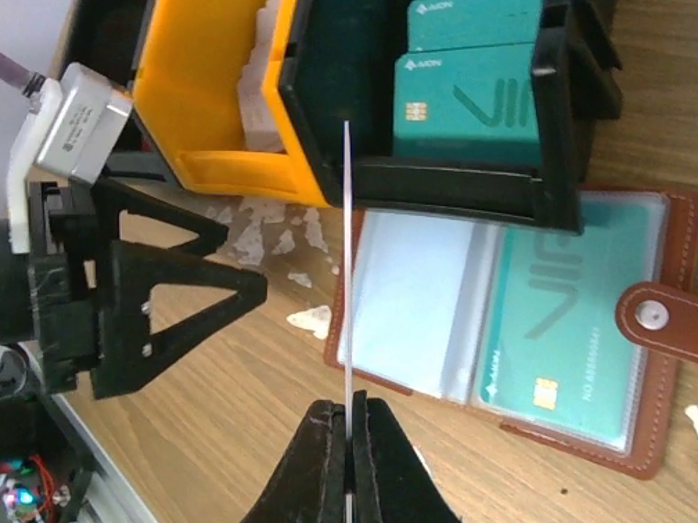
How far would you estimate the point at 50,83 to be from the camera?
205 millimetres

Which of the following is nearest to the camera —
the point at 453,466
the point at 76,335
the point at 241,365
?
the point at 76,335

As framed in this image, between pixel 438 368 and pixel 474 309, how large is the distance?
0.102 ft

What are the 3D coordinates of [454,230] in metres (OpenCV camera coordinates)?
(0.048, -0.014, 0.244)

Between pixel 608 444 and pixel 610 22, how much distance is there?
0.549ft

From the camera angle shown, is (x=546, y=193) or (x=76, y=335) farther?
(x=76, y=335)

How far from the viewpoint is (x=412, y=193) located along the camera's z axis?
0.233 meters

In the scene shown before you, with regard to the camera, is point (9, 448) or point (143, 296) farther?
point (9, 448)

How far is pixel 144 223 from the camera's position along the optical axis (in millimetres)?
420

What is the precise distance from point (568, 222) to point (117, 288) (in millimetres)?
175

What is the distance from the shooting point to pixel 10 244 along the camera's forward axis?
0.746 feet

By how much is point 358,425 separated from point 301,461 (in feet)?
0.047

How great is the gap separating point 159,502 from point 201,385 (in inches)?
3.35

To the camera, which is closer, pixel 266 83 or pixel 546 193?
pixel 546 193

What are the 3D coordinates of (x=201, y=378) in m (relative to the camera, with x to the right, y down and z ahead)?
(-0.096, 0.076, 0.353)

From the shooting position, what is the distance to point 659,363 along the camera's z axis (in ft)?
0.627

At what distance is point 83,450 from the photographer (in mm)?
420

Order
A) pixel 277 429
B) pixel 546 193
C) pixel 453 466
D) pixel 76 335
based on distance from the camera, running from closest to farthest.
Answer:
pixel 546 193
pixel 76 335
pixel 453 466
pixel 277 429

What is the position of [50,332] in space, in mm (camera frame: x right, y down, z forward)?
(-117, 28, 212)

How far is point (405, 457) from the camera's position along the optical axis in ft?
0.231

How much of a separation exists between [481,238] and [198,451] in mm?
227

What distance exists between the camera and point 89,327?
22.0 cm

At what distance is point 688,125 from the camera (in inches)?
7.92
